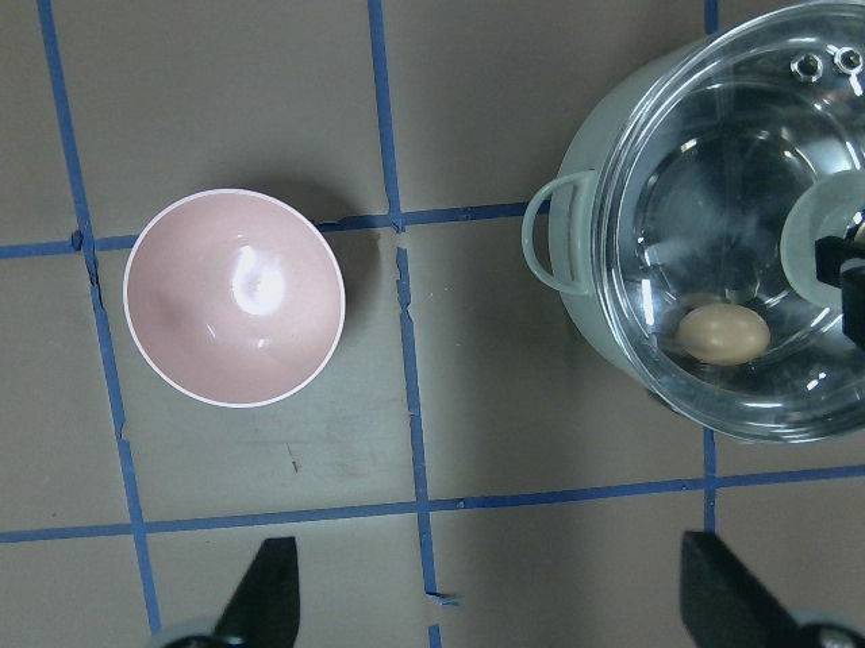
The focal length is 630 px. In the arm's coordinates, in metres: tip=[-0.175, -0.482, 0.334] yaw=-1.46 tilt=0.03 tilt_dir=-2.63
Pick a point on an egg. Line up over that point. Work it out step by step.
Egg: at (722, 334)
Spot straight below the gripper: (450, 340)
Gap right in the picture ≈ 0.180 m
Gap up in the picture ≈ 0.013 m
Picture right, in the arm's axes = (cos(yaw), sin(yaw)) = (cos(-1.46), sin(-1.46)) = (0.111, -0.994)
Picture up, in the arm's axes = (-sin(yaw), cos(yaw)) = (0.994, 0.111)
Move = gap right × picture right + gap up × picture up = 0.180 × (0.111, -0.994) + 0.013 × (0.994, 0.111) = (0.033, -0.177) m
Target = tip + move = (-0.175, -0.482) + (0.033, -0.177) = (-0.142, -0.659) m
Distance to move = √(0.033² + (-0.177)²) = 0.180 m
Lined up before the move (within 0.02 m)? 0.180 ≥ 0.02, so no
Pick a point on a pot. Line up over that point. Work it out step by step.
Pot: at (707, 192)
Spot straight below the gripper: (450, 340)
Gap right in the picture ≈ 0.178 m
Gap up in the picture ≈ 0.108 m
Picture right, in the arm's axes = (cos(yaw), sin(yaw)) = (cos(-1.46), sin(-1.46)) = (0.111, -0.994)
Picture up, in the arm's axes = (-sin(yaw), cos(yaw)) = (0.994, 0.111)
Move = gap right × picture right + gap up × picture up = 0.178 × (0.111, -0.994) + 0.108 × (0.994, 0.111) = (0.127, -0.165) m
Target = tip + move = (-0.175, -0.482) + (0.127, -0.165) = (-0.048, -0.647) m
Distance to move = √(0.127² + (-0.165)²) = 0.208 m
Lined up before the move (within 0.02 m)? 0.208 ≥ 0.02, so no
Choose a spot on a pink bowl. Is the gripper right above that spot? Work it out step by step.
Pink bowl: at (235, 290)
Spot straight below the gripper: (450, 340)
Gap right in the picture ≈ -0.164 m
Gap up in the picture ≈ 0.042 m
Picture right, in the arm's axes = (cos(yaw), sin(yaw)) = (cos(-1.46), sin(-1.46)) = (0.111, -0.994)
Picture up, in the arm's axes = (-sin(yaw), cos(yaw)) = (0.994, 0.111)
Move = gap right × picture right + gap up × picture up = -0.164 × (0.111, -0.994) + 0.042 × (0.994, 0.111) = (0.024, 0.168) m
Target = tip + move = (-0.175, -0.482) + (0.024, 0.168) = (-0.151, -0.314) m
Distance to move = √(0.024² + 0.168²) = 0.170 m
Lined up (within 0.02 m)? 0.170 ≥ 0.02, so no
